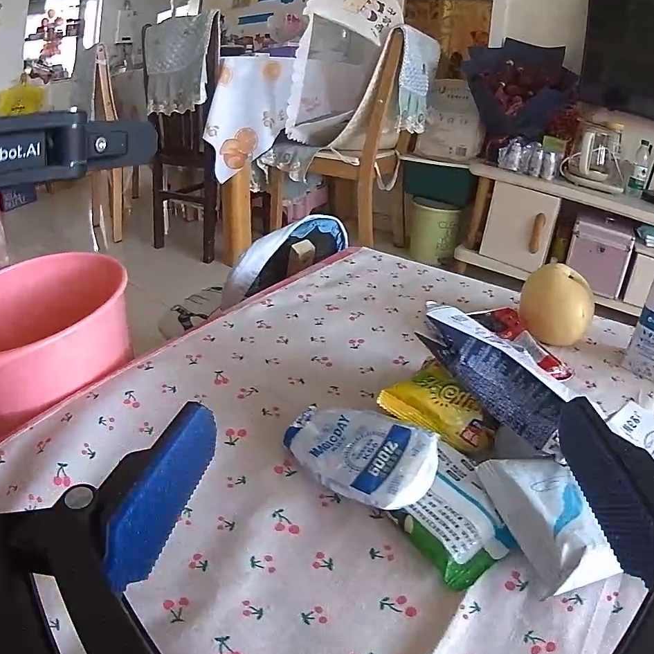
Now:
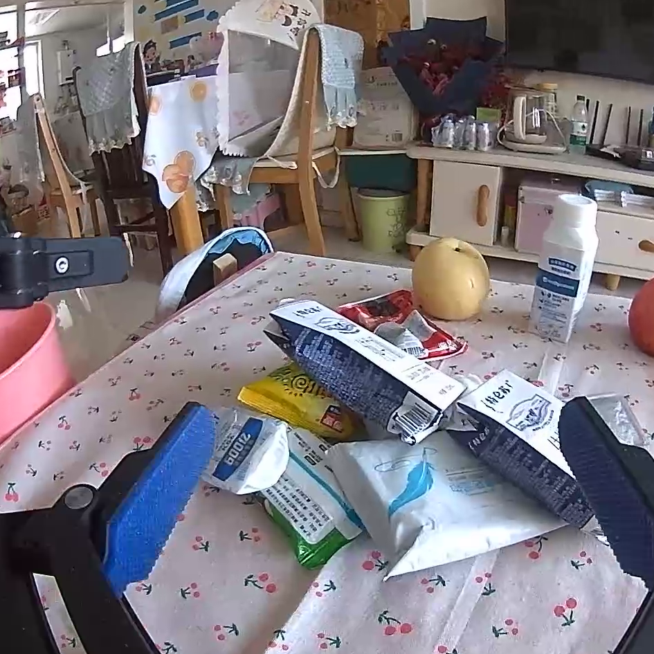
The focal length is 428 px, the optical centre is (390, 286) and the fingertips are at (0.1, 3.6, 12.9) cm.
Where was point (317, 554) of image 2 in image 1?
[465, 574]
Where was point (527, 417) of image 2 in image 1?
out of view
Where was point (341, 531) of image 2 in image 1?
[488, 551]
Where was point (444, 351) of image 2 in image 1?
[557, 375]
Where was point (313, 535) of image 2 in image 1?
[463, 555]
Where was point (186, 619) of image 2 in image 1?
[310, 647]
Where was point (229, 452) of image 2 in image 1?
[373, 462]
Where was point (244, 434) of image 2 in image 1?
[390, 442]
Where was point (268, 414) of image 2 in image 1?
[408, 422]
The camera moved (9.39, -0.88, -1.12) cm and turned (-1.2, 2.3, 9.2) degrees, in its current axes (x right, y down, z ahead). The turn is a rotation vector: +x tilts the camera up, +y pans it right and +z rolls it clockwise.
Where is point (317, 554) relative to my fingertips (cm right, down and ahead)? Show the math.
Match in image 1: (465, 574)
Lens distortion: too large to triangulate
Depth by eye ≈ 19.7 cm
Right of the camera ≈ -4.0 cm
Down from the camera ≈ 14.6 cm
Offset = (right, down, depth) - fingertips = (-4.0, 14.6, 19.7) - (0.1, 3.6, 12.9) = (-4.1, 11.0, 6.8) cm
Between the fingers? no
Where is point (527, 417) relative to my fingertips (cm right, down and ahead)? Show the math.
Match in image 1: out of view, so can't triangulate
Depth by eye ≈ 24.0 cm
Right of the camera ≈ 8.3 cm
Down from the camera ≈ 7.9 cm
Offset = (right, down, depth) - fingertips = (8.3, 7.9, 24.0) - (0.1, 3.6, 12.9) = (8.2, 4.3, 11.1) cm
Between the fingers? no
